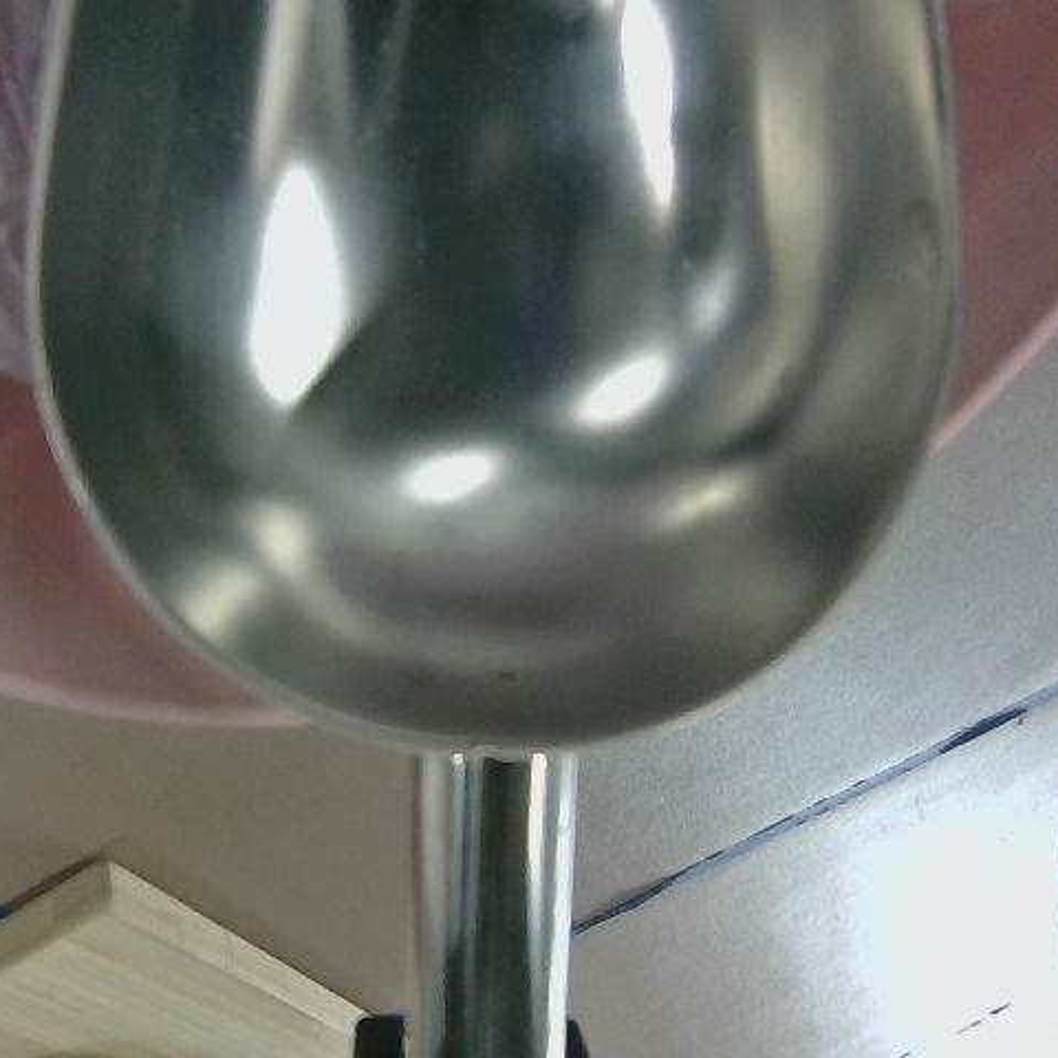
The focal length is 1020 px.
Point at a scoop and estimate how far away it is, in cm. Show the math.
Pixel: (494, 342)
Endpoints: (95, 527), (880, 527)
Span in the image = 880 - 95 = 785 px
True span ≈ 7.9 cm
Depth = focal length × true span / span in the image = 1020 × 7.9 / 785 = 10.3 cm
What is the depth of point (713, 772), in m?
0.388
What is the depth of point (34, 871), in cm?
31.1
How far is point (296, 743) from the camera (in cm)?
30.9
